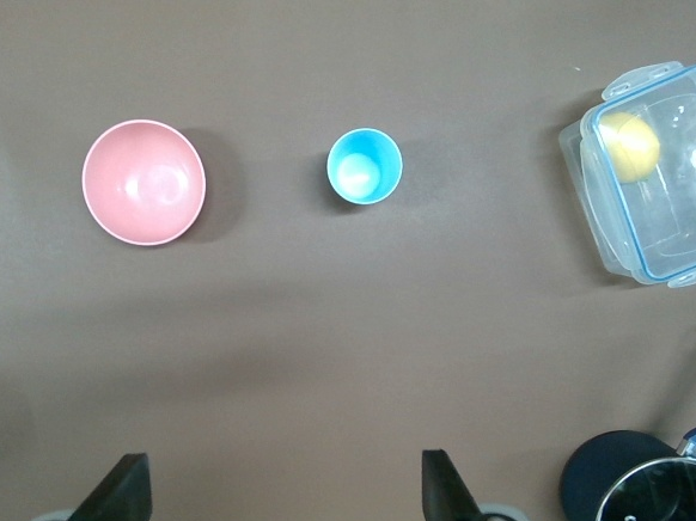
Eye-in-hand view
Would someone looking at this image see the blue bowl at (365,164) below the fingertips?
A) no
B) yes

A)

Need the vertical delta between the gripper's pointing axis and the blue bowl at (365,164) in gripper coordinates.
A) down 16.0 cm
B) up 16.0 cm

B)

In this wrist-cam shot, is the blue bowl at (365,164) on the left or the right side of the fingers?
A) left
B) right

B)

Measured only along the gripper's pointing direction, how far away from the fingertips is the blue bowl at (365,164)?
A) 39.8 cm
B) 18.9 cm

A)

